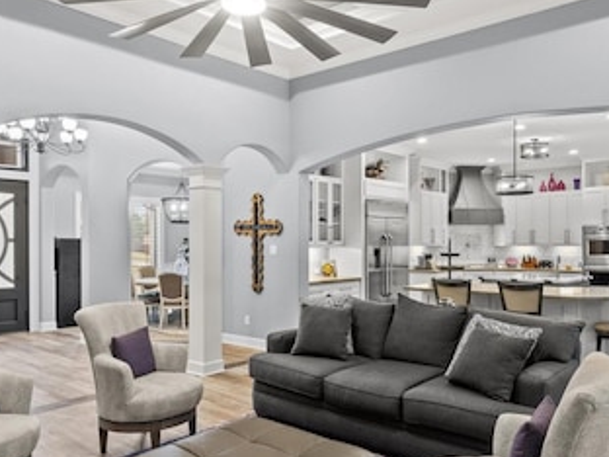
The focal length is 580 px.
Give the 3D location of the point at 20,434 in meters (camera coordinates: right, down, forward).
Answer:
(-1.47, 1.07, 2.99)

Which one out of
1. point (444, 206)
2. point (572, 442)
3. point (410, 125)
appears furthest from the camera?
point (444, 206)

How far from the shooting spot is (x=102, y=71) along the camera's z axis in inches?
203

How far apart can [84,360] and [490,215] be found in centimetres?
768

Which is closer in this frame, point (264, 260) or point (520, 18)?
point (520, 18)

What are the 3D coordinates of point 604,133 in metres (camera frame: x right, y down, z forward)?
(4.44, -1.39, 8.49)

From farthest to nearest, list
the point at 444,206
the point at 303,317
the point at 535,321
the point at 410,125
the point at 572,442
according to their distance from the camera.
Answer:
the point at 444,206
the point at 410,125
the point at 303,317
the point at 535,321
the point at 572,442

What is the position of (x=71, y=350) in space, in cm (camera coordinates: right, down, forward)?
(-301, 159, 748)

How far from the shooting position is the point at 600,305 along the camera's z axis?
18.8 feet

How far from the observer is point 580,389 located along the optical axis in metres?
1.93

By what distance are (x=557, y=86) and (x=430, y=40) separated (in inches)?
53.3

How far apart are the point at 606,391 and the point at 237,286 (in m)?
6.17

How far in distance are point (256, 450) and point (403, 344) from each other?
1.72 metres

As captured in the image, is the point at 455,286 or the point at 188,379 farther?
the point at 455,286

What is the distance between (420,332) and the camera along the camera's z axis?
4.16m

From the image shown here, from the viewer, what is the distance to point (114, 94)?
17.2 ft

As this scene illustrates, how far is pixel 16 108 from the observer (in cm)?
459

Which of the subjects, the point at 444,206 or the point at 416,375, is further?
the point at 444,206

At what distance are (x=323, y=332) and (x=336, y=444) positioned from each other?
1.55 metres

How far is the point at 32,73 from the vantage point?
15.4ft

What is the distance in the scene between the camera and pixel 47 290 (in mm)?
9310

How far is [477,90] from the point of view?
525cm

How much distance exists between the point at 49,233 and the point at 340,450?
26.2ft
